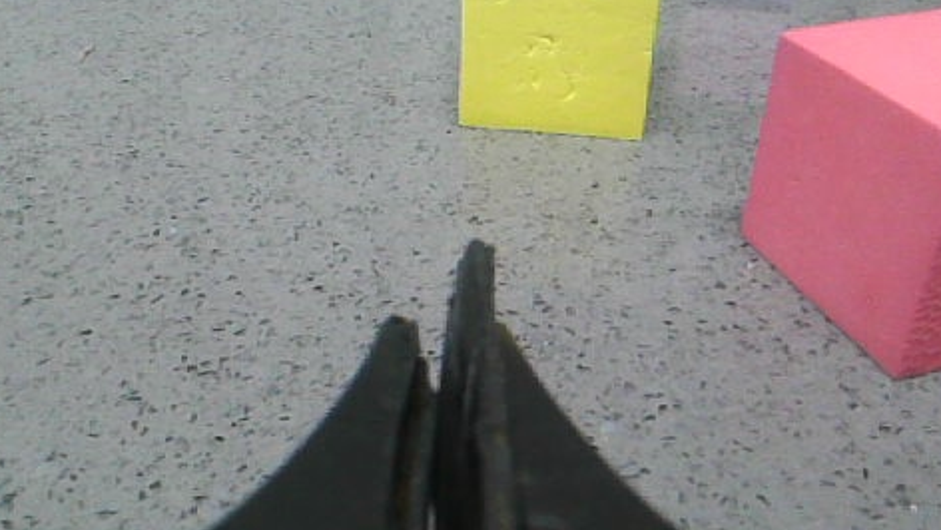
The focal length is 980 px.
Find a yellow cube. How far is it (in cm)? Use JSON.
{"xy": [563, 10], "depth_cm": 29.7}
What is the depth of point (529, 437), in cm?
9.0
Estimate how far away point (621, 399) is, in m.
0.21
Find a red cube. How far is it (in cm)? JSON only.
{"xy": [932, 184], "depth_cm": 19.8}
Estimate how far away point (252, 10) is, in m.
0.41
